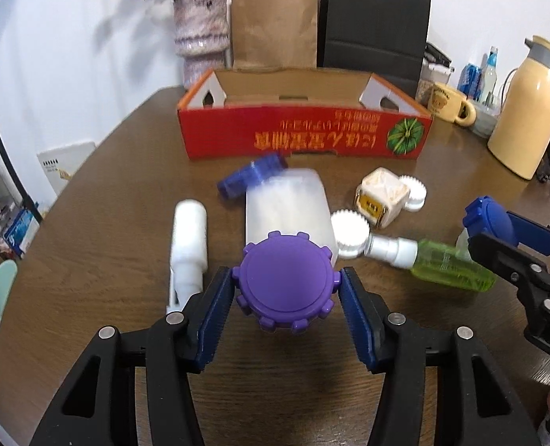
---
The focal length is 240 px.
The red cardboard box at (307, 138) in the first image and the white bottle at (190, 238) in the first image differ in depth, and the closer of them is the white bottle.
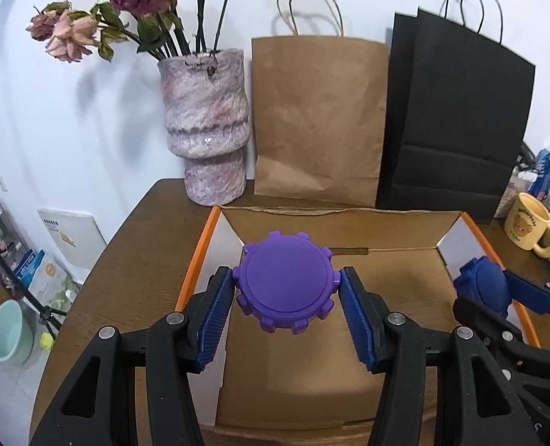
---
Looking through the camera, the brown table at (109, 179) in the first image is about 26.7cm away.
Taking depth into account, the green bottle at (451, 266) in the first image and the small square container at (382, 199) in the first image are 8.5cm apart.
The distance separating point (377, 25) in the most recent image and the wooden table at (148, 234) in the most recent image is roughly 49.0cm.
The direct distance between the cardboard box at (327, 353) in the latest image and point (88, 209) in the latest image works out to 75.9cm.
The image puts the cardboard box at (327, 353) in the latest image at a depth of 20.8cm.
